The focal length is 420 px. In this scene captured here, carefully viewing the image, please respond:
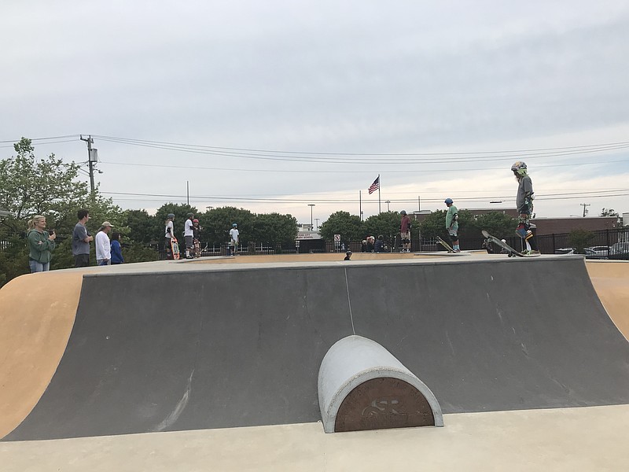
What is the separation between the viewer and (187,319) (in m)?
5.08

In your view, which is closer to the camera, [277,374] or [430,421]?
[430,421]

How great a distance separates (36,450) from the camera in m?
3.49

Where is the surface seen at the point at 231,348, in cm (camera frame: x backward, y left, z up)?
(-476, 93, -127)

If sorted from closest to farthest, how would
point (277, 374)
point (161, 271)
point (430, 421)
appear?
point (430, 421)
point (277, 374)
point (161, 271)

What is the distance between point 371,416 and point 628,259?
17082 millimetres

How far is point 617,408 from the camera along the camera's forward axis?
13.3 feet

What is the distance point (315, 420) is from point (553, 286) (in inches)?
150

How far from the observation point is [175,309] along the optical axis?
5.17 metres

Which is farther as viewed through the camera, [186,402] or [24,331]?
[24,331]

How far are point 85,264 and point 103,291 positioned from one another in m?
3.84

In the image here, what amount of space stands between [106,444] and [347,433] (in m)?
2.02

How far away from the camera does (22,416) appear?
4.06 m

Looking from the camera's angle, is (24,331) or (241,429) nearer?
(241,429)

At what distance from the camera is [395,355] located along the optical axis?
472 cm

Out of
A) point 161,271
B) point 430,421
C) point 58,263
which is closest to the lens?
point 430,421

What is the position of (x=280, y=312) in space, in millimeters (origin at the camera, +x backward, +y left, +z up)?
(-5164, 418, -936)

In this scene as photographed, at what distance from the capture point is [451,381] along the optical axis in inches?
175

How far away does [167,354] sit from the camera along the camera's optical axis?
470cm

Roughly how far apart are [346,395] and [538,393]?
7.11ft

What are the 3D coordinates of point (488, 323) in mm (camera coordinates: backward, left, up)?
(-5195, -2140, -1077)

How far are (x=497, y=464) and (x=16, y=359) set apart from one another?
490 cm

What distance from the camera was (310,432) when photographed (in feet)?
11.9
